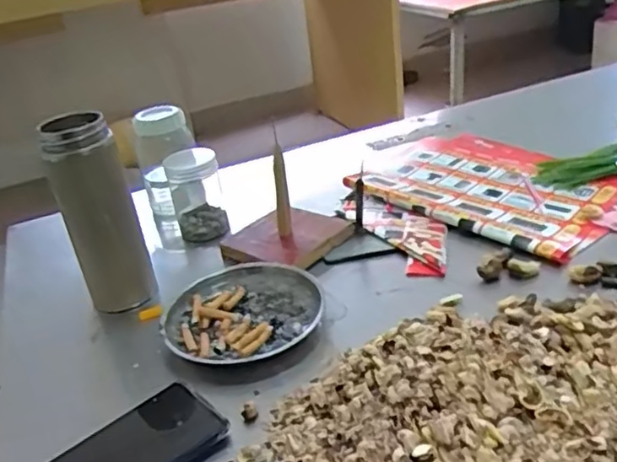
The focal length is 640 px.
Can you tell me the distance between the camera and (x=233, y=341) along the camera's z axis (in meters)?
0.54

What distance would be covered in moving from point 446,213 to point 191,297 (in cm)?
28.6

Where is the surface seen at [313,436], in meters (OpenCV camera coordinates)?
(0.003, 0.142, 0.439)

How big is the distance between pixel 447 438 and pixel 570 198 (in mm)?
412

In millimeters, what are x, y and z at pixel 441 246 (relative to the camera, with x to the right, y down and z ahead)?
(136, 16, 653)

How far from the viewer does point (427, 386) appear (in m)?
0.43

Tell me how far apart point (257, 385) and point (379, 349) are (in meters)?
0.11

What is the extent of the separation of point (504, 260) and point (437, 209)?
0.12 m

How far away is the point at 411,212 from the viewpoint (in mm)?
712

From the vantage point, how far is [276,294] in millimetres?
607

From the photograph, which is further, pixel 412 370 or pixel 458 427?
pixel 412 370

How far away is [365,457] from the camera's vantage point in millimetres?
400

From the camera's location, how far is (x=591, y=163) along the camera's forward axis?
2.503 feet

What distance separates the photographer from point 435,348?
46.8cm

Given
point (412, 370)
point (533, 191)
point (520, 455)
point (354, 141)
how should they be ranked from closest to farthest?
point (520, 455), point (412, 370), point (533, 191), point (354, 141)

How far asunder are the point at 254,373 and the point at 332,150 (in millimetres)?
502

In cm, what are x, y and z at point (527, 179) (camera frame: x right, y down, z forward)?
(25.9, -6.1, 75.2)

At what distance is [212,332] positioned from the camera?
0.56 m

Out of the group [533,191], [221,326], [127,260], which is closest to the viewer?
[221,326]

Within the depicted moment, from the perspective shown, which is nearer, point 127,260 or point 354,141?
point 127,260

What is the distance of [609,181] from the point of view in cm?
72.2

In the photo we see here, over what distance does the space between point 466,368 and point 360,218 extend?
28.3cm

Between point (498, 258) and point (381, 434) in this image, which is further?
point (498, 258)
